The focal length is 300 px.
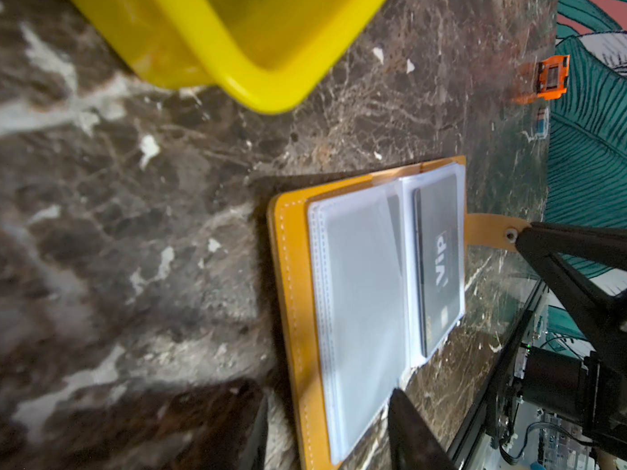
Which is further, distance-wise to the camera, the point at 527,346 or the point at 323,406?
the point at 527,346

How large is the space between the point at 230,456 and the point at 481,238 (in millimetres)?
189

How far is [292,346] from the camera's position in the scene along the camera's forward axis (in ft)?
0.310

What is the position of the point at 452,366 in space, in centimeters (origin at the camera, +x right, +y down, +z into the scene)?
(10.7, 9.5, 22.8)

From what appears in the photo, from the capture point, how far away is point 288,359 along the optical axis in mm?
97

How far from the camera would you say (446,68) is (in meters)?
0.179

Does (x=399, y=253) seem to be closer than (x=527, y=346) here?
Yes

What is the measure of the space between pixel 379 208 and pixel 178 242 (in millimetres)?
77

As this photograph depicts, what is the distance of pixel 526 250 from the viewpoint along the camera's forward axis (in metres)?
0.183

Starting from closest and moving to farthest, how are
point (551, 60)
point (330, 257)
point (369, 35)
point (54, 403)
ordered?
1. point (54, 403)
2. point (330, 257)
3. point (369, 35)
4. point (551, 60)

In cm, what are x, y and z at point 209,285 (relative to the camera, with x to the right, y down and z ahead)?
(-2.8, 1.3, 8.3)

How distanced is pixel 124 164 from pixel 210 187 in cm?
2.0

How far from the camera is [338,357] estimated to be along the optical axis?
109mm

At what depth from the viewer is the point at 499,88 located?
0.258 m

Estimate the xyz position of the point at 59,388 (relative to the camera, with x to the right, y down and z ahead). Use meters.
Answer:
(-0.051, 0.029, 0.063)

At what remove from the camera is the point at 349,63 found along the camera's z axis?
0.383 feet

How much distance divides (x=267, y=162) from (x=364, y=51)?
67mm

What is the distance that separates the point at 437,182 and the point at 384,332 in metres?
0.079

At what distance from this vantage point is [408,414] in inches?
3.13

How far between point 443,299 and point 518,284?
27.9 centimetres

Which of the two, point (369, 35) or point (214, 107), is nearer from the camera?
point (214, 107)

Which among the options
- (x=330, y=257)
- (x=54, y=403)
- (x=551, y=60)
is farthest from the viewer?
(x=551, y=60)

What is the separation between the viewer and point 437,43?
168 millimetres
